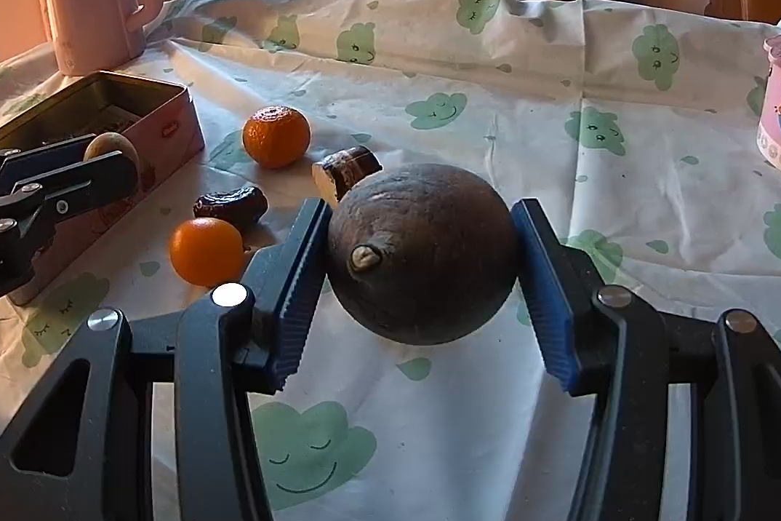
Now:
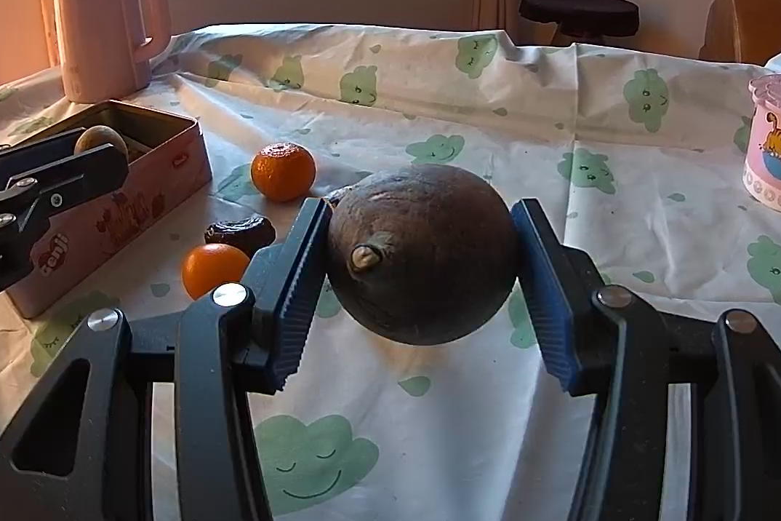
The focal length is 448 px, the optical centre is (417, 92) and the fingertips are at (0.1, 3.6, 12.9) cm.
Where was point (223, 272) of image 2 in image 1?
[212, 247]
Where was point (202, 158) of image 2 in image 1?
[193, 125]
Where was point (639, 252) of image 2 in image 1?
[652, 220]
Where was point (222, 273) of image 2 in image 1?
[210, 248]
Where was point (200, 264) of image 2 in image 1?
[187, 239]
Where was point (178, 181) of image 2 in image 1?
[168, 151]
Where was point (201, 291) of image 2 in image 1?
[191, 273]
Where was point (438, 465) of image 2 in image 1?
[439, 456]
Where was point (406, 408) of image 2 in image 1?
[405, 393]
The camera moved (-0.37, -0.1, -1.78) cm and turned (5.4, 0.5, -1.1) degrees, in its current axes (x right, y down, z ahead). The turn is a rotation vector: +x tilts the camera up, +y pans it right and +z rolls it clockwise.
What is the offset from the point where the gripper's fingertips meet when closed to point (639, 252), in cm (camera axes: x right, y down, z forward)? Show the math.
Same point in image 1: (652, 220)
Lens distortion: too large to triangulate
Depth by eye ≈ 23.1 cm
Right of the camera ≈ 13.2 cm
Down from the camera ≈ 9.6 cm
Offset = (right, down, depth) − fingertips = (13.2, 9.6, 23.1) − (0.1, 3.6, 12.9) = (13.1, 6.0, 10.2) cm
Between the fingers? no
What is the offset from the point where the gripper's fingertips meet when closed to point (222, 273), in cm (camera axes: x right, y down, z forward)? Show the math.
Same point in image 1: (210, 248)
Lens distortion: noticeable, but triangulation still works here
Without the rotation = (210, 248) rotated by (-5.4, -0.5, 1.1) degrees = (194, 294)
Disparity in x = 194 − 222 = -28 px
Pixels from centre = 194 − 417 = -223 px
Depth = (focal length × move right − pixels from centre × move ahead) / disparity = (448 × (-0.37) − (-223) × (-1.78)) / (-28) = (-165.76 − 396.94) / (-28) = -562.7 / (-28) = 20.1 cm
Right of the camera ≈ -10.1 cm
Down from the camera ≈ 9.3 cm
Offset = (right, down, depth) − fingertips = (-10.1, 9.3, 20.1) − (0.1, 3.6, 12.9) = (-10.2, 5.7, 7.2) cm
Between the fingers? no
